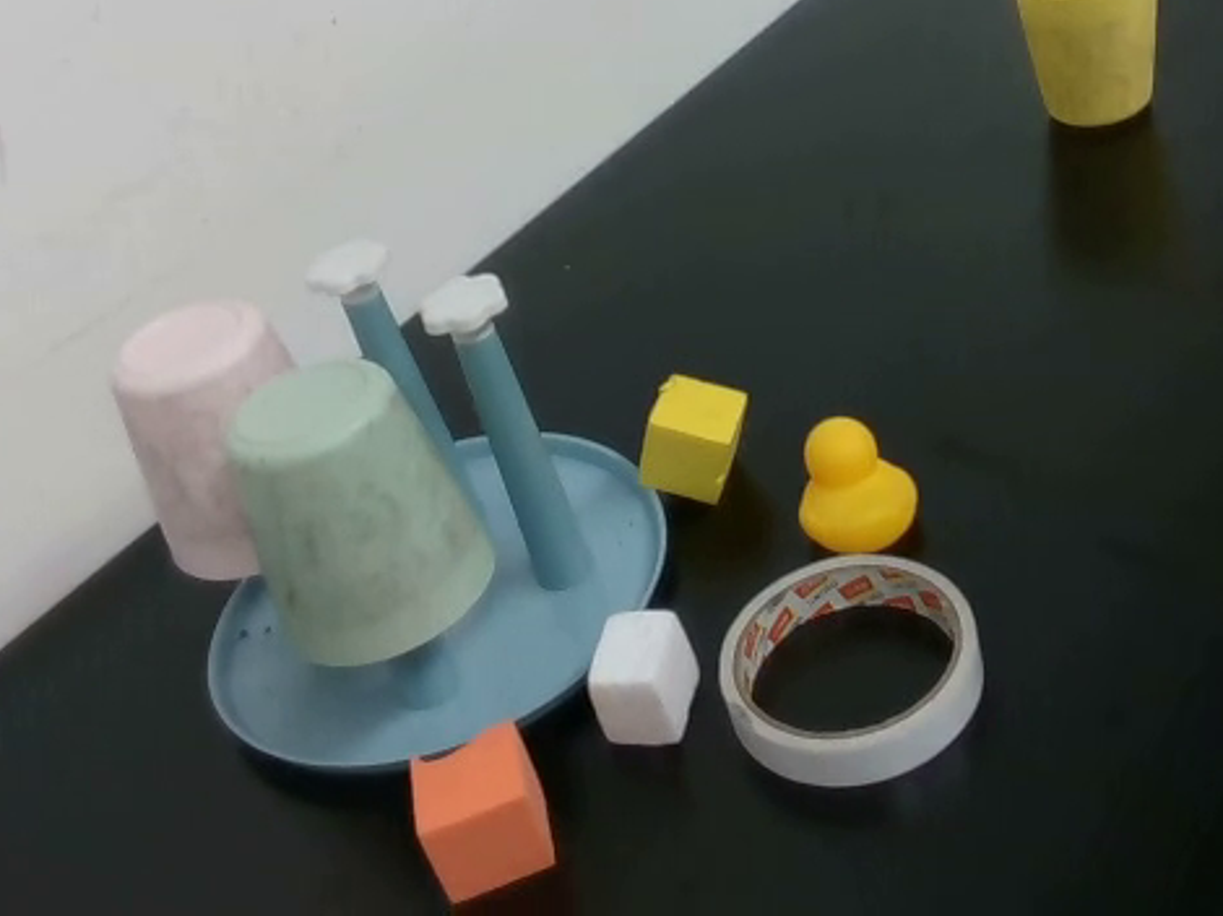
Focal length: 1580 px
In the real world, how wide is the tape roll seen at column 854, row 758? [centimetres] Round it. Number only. 9
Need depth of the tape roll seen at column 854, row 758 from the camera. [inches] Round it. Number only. 20
